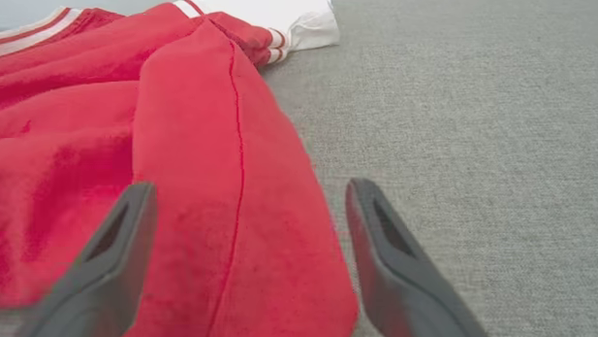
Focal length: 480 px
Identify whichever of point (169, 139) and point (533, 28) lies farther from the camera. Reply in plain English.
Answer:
Point (533, 28) is the more distant one.
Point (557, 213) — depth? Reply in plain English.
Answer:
19.7 centimeters from the camera.
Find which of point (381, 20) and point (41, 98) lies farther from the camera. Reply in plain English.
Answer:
It would be point (381, 20).
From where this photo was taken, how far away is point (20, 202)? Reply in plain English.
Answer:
Looks like 17.9 centimeters.
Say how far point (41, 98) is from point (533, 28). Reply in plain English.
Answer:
~30.9 centimeters
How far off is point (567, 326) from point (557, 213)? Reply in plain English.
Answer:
Close to 5.2 centimeters.
